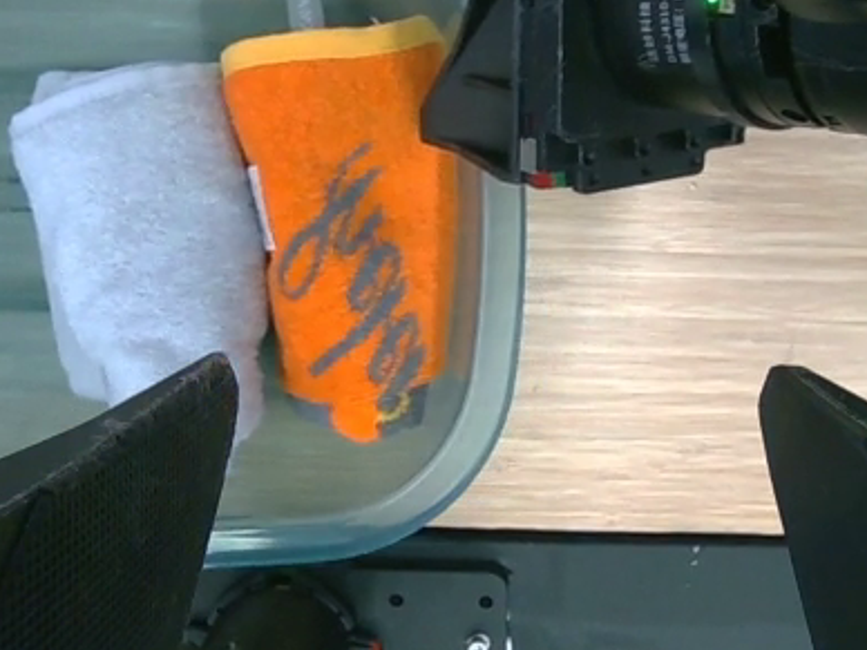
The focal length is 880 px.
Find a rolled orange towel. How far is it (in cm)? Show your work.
Location: (347, 235)
Opposite edges: (329, 30), (376, 439)
Span in pixels = sqrt((376 - 329)^2 + (439 - 30)^2) = 412 px
Real span ≈ 14.4 cm
Depth = focal length * real span / span in pixels = 880 * 14.4 / 412 = 30.8 cm
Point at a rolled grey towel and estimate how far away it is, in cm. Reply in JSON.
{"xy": [135, 235], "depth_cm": 29.8}
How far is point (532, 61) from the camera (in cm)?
21.4
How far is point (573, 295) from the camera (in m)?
0.374
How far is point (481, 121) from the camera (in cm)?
26.5
